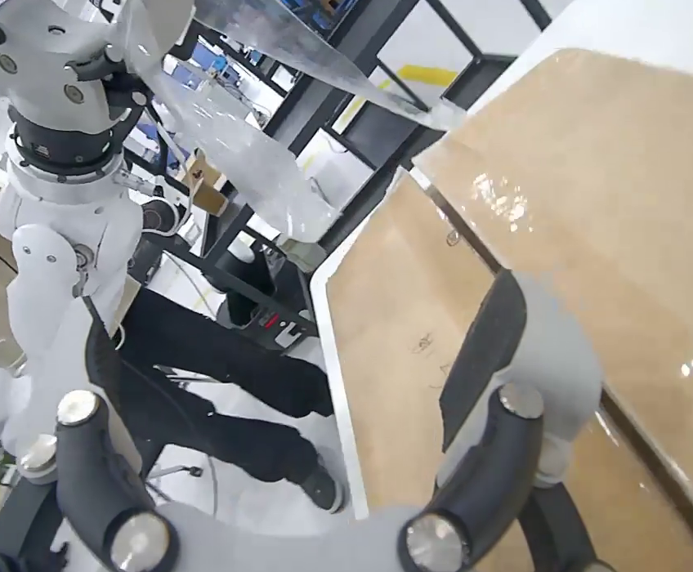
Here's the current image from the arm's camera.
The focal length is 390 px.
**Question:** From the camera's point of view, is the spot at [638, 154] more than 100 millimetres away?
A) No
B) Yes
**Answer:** B) Yes

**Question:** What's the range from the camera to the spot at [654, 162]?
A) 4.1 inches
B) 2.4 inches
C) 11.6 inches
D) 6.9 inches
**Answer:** D) 6.9 inches

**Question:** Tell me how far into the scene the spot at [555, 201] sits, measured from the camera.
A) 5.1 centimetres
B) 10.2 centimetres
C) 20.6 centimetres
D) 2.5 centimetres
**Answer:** C) 20.6 centimetres

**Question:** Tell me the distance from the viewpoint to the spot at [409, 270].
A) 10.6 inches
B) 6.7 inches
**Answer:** A) 10.6 inches

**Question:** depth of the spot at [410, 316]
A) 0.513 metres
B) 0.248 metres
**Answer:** B) 0.248 metres

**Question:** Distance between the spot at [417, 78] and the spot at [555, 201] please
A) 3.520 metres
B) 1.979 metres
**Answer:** B) 1.979 metres

